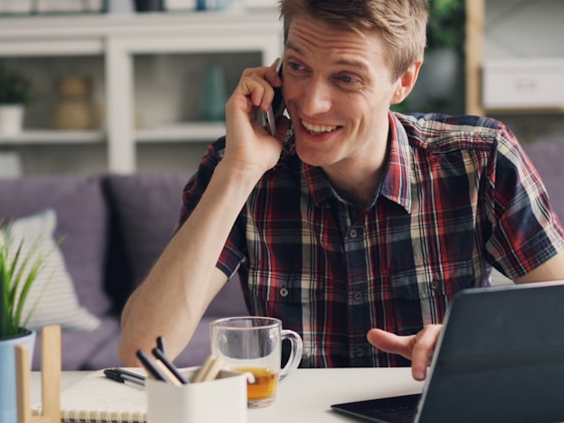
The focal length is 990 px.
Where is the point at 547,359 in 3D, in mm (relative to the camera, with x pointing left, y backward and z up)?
(-266, -1003, -149)

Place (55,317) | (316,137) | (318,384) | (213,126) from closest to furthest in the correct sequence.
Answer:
(318,384) → (316,137) → (55,317) → (213,126)

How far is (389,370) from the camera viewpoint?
1.28 meters

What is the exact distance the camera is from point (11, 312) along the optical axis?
0.94 m

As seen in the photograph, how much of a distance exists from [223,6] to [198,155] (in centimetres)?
58

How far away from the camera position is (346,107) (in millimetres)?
1479

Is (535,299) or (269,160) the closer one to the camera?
(535,299)

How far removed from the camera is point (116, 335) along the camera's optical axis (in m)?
2.69

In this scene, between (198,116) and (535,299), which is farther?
(198,116)

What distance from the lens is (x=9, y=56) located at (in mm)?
3713

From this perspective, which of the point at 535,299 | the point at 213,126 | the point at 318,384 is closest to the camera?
the point at 535,299

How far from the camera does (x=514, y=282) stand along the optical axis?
154cm

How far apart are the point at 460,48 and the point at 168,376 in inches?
120

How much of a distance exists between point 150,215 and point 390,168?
1448mm

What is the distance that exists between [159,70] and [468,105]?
1.15m

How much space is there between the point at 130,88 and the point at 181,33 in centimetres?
28

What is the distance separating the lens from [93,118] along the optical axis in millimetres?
3756

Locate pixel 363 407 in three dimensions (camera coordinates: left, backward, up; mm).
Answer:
(-89, -1087, -215)

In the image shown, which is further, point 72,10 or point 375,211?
point 72,10

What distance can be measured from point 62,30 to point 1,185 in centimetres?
99

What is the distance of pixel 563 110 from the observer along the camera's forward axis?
12.1 ft

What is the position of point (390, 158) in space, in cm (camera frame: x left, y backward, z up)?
(-17, -155, 8)

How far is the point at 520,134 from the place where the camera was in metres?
3.92
